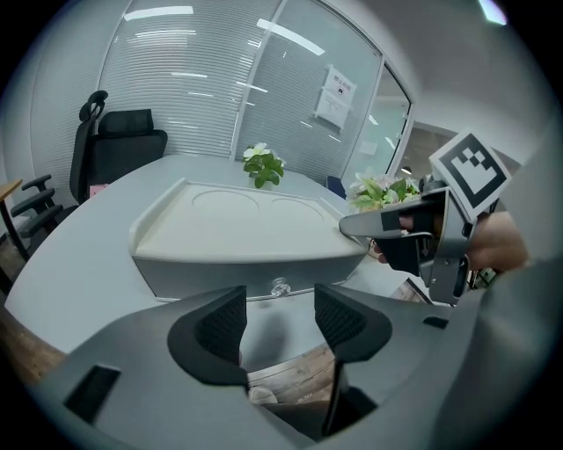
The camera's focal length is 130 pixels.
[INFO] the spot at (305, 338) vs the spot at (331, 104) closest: The spot at (305, 338)
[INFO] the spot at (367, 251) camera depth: 150 mm
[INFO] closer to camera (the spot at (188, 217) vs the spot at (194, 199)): The spot at (188, 217)
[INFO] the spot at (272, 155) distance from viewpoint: 282 mm
